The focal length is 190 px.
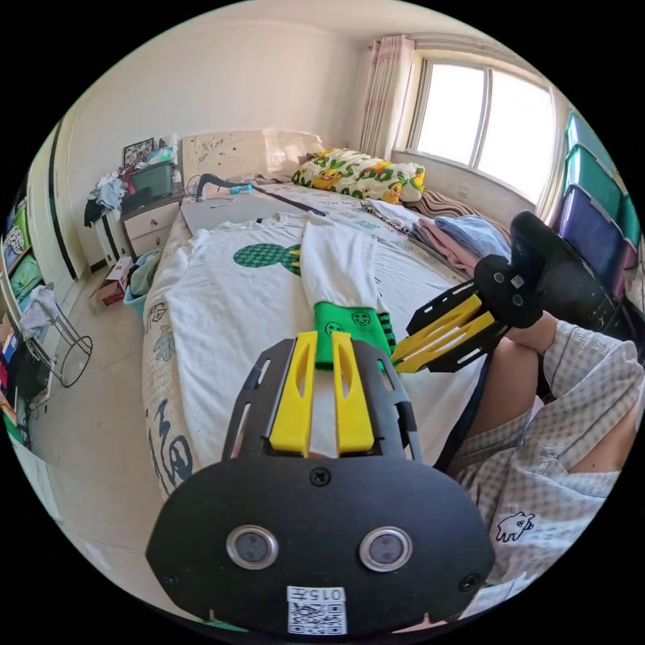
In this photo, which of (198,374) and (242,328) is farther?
(242,328)

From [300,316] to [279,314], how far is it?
0.114 feet

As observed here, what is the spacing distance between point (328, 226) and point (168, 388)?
2.108 ft

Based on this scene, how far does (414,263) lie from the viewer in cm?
50.4

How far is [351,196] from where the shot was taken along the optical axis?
4.333ft

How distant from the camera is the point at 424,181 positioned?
148.9cm

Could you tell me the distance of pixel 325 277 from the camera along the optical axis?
36.1cm

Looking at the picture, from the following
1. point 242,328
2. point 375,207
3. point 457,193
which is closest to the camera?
point 242,328

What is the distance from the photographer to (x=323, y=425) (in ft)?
0.61

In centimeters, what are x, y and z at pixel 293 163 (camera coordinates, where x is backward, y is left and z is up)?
(-183.9, 40.4, 212.0)

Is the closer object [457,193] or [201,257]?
[201,257]

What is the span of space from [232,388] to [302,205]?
98.8cm

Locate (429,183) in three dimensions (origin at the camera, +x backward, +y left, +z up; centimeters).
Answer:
(-145.9, -111.4, 155.7)

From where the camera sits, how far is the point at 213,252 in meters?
0.42

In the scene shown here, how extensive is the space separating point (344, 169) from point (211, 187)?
1178 millimetres

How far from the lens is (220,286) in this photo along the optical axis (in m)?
0.33

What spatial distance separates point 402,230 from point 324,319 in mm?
742

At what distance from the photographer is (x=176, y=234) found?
602 mm

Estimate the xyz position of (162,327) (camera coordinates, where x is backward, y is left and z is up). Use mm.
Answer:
(-258, 288, 3)

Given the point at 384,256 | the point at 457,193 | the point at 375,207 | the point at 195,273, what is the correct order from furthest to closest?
the point at 457,193, the point at 375,207, the point at 384,256, the point at 195,273

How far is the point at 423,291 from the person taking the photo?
0.40 meters

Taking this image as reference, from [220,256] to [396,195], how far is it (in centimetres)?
142.9

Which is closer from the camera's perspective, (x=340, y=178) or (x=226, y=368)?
(x=226, y=368)
